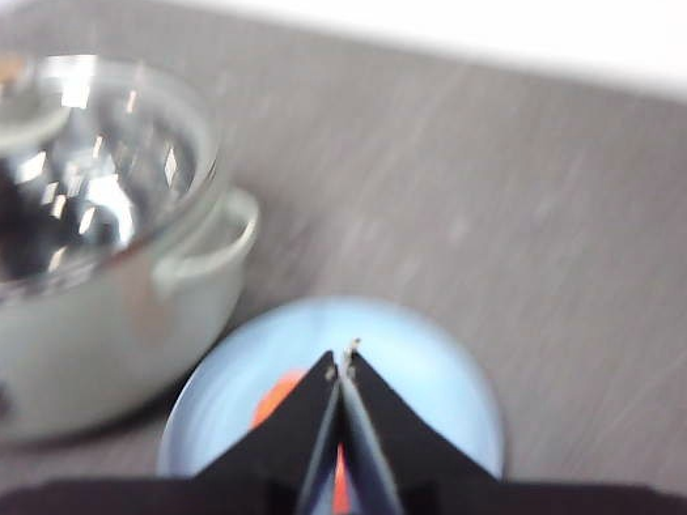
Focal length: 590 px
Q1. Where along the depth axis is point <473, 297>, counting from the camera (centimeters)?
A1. 46.8 centimeters

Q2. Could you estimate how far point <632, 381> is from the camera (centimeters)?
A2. 40.8 centimeters

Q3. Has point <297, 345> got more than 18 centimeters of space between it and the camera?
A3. yes

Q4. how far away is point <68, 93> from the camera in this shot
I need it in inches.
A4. 16.9 inches

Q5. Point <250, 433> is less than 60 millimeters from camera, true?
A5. no

